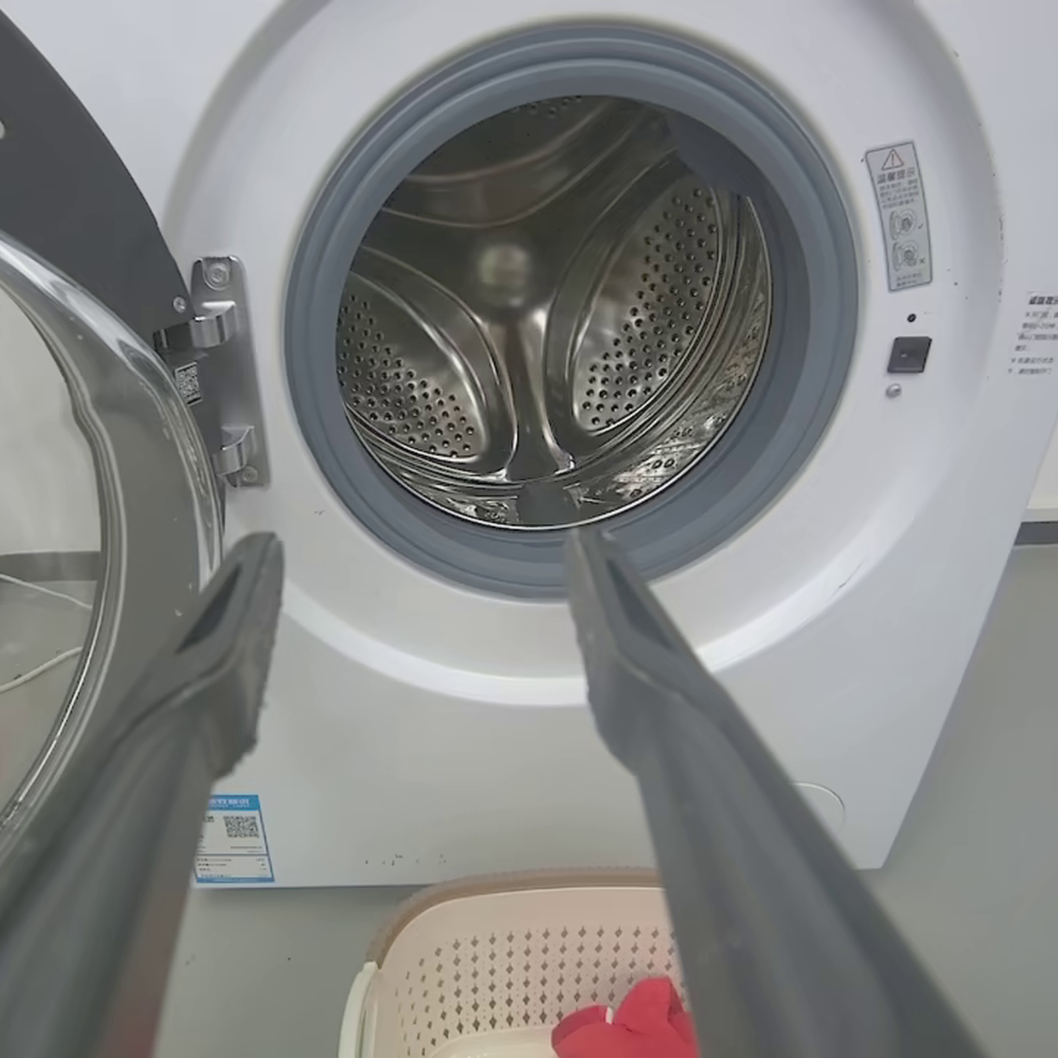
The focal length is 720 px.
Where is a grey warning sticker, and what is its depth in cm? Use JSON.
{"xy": [891, 159], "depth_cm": 38.5}
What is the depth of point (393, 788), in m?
0.570
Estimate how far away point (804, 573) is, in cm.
50.1
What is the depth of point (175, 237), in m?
0.402
